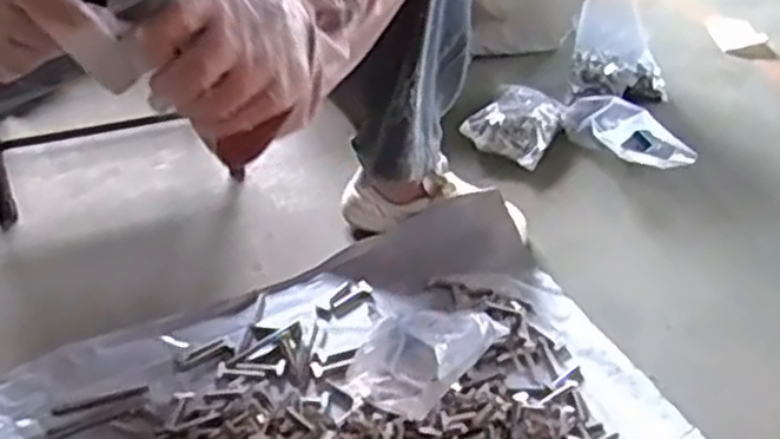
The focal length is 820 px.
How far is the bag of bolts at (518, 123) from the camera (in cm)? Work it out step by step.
Endpoints: (463, 120), (535, 168)
Actual span ≈ 14.6 cm
Apparent span = √((535 - 463)² + (168 - 120)²) = 87 px
Depth = focal length × actual span / apparent span = 820 × 14.6 / 87 = 137.6 cm
